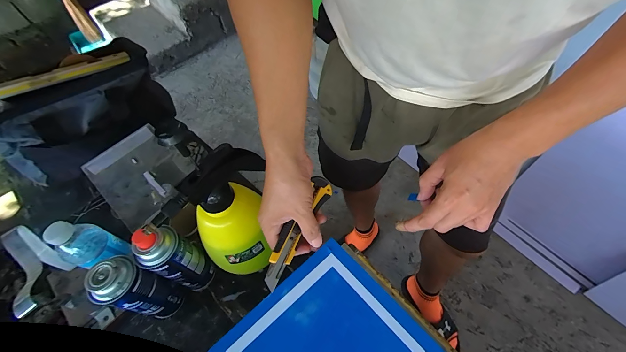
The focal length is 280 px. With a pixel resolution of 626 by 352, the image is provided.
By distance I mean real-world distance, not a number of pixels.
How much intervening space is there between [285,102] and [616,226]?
3.557ft

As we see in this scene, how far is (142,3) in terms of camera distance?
7.225ft

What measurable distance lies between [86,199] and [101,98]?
243 mm

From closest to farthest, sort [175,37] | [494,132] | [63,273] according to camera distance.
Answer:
[494,132]
[63,273]
[175,37]

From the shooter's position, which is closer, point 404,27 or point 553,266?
point 404,27

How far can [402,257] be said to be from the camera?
3.617 ft

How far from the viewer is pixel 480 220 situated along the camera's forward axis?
1.152 feet

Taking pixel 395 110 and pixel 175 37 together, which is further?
pixel 175 37

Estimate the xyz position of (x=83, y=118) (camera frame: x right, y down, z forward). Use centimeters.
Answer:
(-51.5, -12.8, 63.1)

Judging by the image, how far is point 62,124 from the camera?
61.7 cm

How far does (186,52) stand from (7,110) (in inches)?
56.93

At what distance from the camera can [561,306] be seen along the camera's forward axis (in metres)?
0.972

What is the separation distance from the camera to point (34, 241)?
0.501 metres

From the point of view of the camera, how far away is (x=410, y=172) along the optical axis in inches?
51.03

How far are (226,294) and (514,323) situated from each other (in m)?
0.987

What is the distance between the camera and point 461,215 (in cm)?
32.9

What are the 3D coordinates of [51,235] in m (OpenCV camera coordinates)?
(-0.356, 0.081, 0.382)

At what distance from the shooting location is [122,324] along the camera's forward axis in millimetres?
505

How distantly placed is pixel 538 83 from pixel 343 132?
301 mm

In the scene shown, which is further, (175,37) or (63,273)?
(175,37)

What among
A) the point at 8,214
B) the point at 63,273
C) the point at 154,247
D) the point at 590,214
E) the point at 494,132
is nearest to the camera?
the point at 494,132

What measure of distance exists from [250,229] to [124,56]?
64.3 centimetres

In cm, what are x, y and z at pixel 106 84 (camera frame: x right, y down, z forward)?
(-49.0, -21.9, 66.8)
